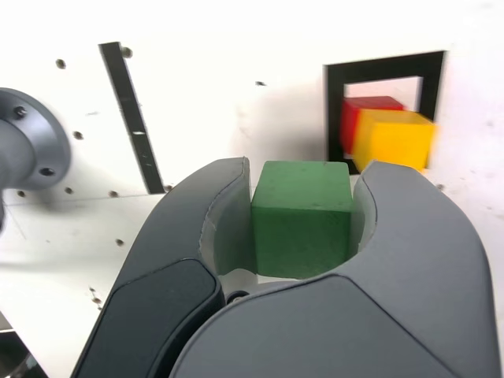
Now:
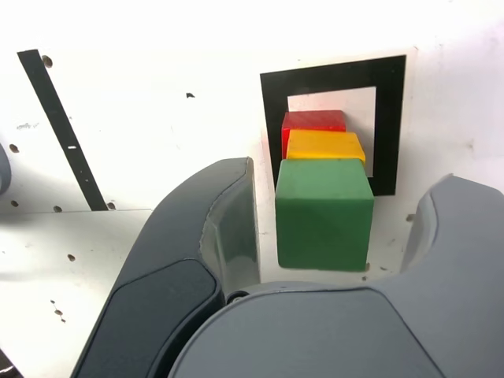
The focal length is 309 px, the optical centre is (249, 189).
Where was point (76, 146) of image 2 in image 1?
[143, 132]
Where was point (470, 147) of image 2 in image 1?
[490, 126]
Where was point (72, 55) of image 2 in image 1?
[152, 47]
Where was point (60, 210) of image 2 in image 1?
[115, 195]
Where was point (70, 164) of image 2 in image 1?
[133, 150]
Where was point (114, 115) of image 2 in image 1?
[185, 102]
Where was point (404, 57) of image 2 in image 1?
[442, 52]
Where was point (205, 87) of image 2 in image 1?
[274, 74]
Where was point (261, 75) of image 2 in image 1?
[324, 66]
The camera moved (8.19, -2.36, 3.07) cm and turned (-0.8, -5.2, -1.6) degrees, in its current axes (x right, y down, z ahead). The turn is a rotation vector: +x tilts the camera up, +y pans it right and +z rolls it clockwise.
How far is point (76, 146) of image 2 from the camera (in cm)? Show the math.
In image 1: (143, 132)
Lens distortion: small
Corrected for the turn = (143, 132) rotated by (0.8, 5.2, 1.6) degrees = (175, 127)
Shift in x = 175 - 76 = 99 px
Pixels from centre = 175 - 249 = -74 px
Depth = (focal length * move right - pixels from centre * move ahead) / shift = (309 * 8.19 - (-74) * 3.07) / 99 = (2530.71 - (-227.18)) / 99 = 2757.89 / 99 = 27.9 cm
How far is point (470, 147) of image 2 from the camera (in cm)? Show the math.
In image 1: (490, 126)
Lens distortion: small
Corrected for the turn = (490, 126) rotated by (0.8, 5.2, 1.6) degrees = (541, 124)
Shift in x = 541 - 470 = 71 px
Pixels from centre = 541 - 249 = 292 px
Depth = (focal length * move right - pixels from centre * move ahead) / shift = (309 * 8.19 - 292 * 3.07) / 71 = (2530.71 - 896.44) / 71 = 1634.27 / 71 = 23.0 cm
